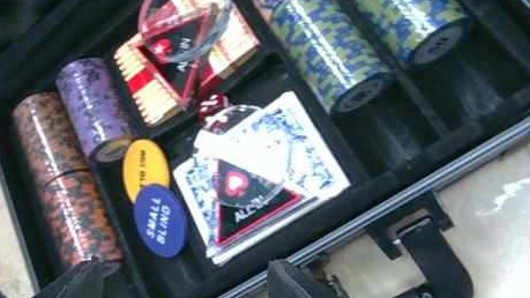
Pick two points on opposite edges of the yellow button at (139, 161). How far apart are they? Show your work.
Physical span ≈ 3.0 cm
Edges: (132, 144), (150, 184)
Span in the image = sqrt((150 - 132)^2 + (184 - 144)^2) = 44 px
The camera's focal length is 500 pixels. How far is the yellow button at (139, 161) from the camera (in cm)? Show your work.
Distance = focal length * physical span / span in the image = 500 * 3.0 / 44 = 34.1 cm
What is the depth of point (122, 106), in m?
0.34
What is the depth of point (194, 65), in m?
0.32
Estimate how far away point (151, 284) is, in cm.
32.1
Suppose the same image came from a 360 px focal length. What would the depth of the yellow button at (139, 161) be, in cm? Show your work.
Distance = focal length * physical span / span in the image = 360 * 3.0 / 44 = 24.5 cm
